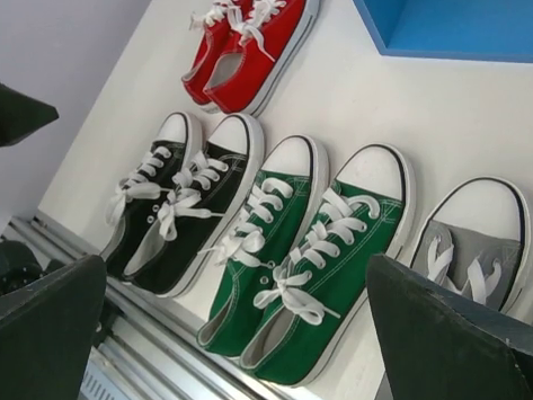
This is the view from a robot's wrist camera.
Tell me the x, y, z offset in cm from the gripper's fingertips to the grey sneaker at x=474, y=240, along camera axes x right, y down, z forward.
18.9, 1.1, 20.6

